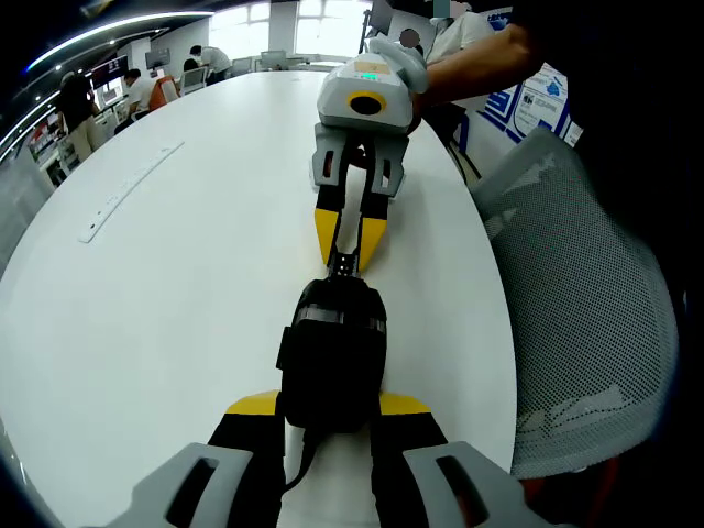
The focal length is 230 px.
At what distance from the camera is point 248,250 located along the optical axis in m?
0.225

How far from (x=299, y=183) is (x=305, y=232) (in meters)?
0.094

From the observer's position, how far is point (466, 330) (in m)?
0.195

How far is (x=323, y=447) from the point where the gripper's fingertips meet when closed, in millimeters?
71

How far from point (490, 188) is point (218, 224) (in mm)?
434

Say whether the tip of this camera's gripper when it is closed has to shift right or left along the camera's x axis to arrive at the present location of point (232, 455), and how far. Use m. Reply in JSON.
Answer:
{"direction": "left", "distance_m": 0.037}

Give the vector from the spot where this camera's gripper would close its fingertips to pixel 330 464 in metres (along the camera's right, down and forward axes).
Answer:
(-0.012, 0.078, 0.015)

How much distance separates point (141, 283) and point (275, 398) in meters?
0.225

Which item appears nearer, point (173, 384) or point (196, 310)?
point (173, 384)

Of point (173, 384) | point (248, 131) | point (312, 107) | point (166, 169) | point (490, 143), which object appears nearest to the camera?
point (173, 384)

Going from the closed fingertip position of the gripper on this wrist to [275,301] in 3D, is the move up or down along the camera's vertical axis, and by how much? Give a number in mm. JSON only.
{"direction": "up", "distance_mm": 38}

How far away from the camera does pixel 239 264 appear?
21.4 centimetres

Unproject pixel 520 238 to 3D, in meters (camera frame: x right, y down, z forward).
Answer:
(0.261, -0.059, 0.263)

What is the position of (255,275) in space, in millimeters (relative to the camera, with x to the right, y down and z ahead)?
(-81, -3, 209)

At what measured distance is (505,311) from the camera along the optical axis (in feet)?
0.685

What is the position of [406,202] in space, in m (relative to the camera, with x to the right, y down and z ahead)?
(0.085, -0.098, 0.285)

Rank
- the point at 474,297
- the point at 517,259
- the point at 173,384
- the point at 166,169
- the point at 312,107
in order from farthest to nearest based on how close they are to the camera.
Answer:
1. the point at 312,107
2. the point at 166,169
3. the point at 517,259
4. the point at 474,297
5. the point at 173,384

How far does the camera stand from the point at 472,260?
24.3 centimetres

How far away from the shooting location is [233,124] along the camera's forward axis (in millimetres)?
424

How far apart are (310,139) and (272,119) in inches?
6.78

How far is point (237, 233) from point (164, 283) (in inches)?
3.89

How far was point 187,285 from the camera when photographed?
196mm

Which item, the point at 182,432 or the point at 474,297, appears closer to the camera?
the point at 182,432

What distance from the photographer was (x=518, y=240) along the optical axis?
0.266 meters

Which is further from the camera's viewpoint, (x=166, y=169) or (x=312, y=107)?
(x=312, y=107)

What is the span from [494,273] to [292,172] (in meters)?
0.301

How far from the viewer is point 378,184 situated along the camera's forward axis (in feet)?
0.656
